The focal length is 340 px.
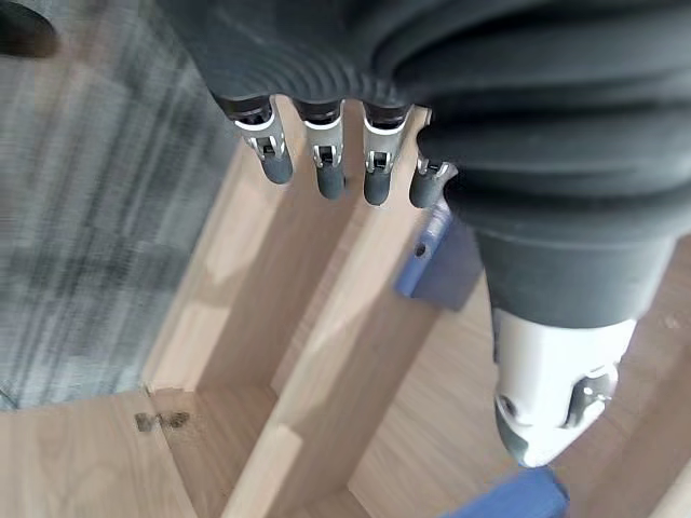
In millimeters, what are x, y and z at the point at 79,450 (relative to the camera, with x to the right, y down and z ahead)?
(-484, 303, 597)

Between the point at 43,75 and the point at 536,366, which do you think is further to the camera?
the point at 43,75

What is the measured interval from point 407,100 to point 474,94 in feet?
0.058

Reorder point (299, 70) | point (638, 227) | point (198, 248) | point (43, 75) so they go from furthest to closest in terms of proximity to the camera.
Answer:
point (198, 248), point (43, 75), point (299, 70), point (638, 227)

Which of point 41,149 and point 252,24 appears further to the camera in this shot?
point 41,149

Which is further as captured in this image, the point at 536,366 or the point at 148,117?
the point at 148,117

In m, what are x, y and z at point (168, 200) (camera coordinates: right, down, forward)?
(-0.385, -0.164, 0.709)

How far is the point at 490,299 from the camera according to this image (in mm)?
76

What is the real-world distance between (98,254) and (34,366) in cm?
25.5

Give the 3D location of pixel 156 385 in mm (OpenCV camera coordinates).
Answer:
(-444, 240, 764)

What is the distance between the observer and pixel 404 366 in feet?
2.244

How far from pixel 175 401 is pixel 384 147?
821 millimetres

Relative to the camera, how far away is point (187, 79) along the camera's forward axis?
2.118 ft

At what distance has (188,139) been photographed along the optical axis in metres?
0.688

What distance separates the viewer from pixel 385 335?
23.22 inches

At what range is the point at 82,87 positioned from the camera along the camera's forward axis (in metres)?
0.554

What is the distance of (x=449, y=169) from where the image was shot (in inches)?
5.33

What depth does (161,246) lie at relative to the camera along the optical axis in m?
0.734

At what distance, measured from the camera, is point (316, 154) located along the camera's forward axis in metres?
0.155

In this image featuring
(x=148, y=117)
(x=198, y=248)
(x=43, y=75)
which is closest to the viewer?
(x=43, y=75)

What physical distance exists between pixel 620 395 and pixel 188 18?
2.029ft

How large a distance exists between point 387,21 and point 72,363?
2.974ft

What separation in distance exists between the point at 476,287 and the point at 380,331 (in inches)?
8.97
